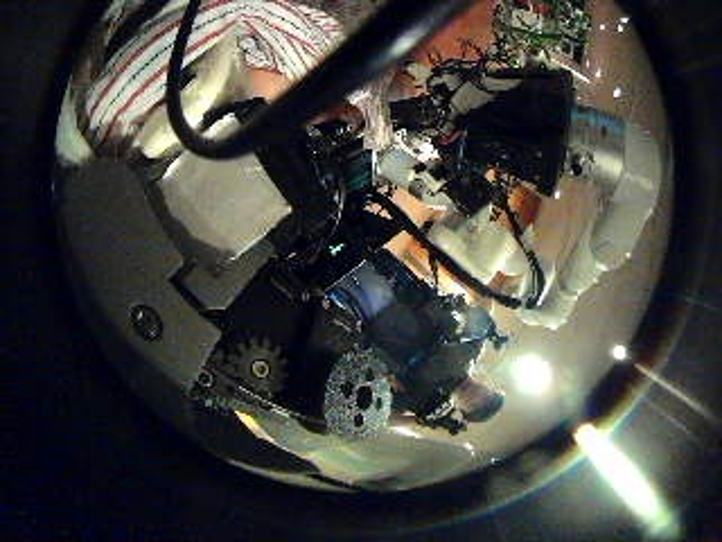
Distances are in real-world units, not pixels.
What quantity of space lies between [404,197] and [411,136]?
2.03 m

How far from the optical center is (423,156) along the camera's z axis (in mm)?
870

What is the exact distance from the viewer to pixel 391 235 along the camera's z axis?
42.8cm

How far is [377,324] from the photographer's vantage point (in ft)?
1.95

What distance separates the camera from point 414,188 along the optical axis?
427 mm

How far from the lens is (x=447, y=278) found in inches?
146.90

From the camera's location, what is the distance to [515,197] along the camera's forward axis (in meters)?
4.58

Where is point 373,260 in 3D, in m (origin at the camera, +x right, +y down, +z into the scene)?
(0.021, 0.166, 0.345)

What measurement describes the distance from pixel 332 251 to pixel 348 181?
207 millimetres

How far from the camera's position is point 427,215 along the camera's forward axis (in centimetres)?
446.3

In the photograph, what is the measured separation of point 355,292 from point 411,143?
752 mm

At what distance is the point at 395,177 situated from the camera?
0.46 m

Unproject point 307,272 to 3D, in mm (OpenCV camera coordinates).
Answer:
(-148, 236, 409)

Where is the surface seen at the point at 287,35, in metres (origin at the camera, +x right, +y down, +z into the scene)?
(-0.092, -0.178, 0.151)

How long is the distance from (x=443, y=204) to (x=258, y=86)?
1.374 ft

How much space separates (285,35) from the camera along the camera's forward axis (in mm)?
150

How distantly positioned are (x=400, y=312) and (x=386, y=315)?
0.06m
